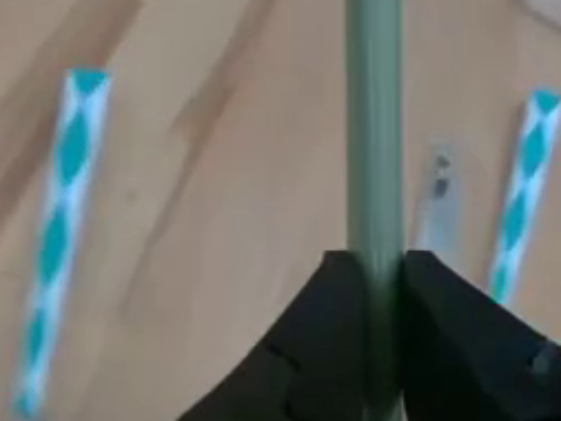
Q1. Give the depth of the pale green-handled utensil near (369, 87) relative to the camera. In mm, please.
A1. The pale green-handled utensil near (369, 87) sits about 106 millimeters away.

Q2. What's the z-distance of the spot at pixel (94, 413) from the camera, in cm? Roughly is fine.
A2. I'd estimate 22 centimeters.

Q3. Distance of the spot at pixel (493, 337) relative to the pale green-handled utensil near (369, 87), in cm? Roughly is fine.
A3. ~4 centimeters

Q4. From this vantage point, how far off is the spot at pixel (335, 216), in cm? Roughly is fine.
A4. I'd estimate 27 centimeters.

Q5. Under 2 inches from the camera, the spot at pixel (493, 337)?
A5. nope

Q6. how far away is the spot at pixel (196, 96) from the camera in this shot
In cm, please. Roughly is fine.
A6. I'd estimate 27 centimeters.

